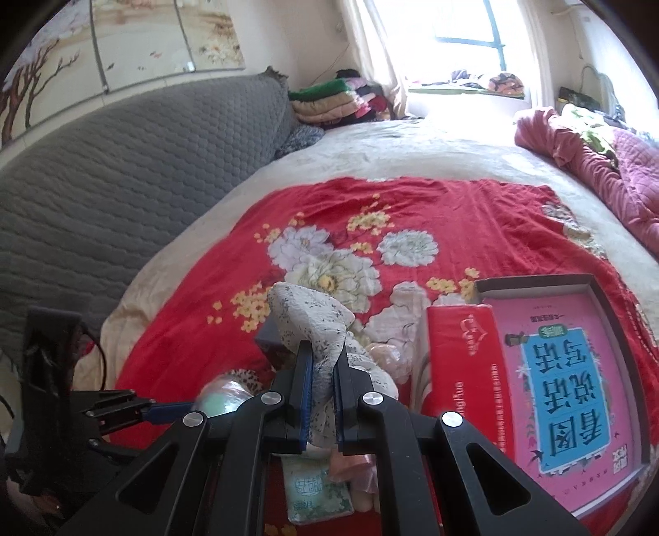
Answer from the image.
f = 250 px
Next: point x=171, y=283 or point x=249, y=376, which is closer to the camera?
[A] point x=171, y=283
[B] point x=249, y=376
[B] point x=249, y=376
I'd like to know the distance between point x=277, y=393 and point x=148, y=377.
[A] 8.2 cm
[B] 3.9 cm
[C] 36.8 cm
[D] 17.4 cm
[C] 36.8 cm
Where along the depth axis is point x=499, y=168, counting from the camera?
[A] 38.4 cm
[B] 60.5 cm
[B] 60.5 cm
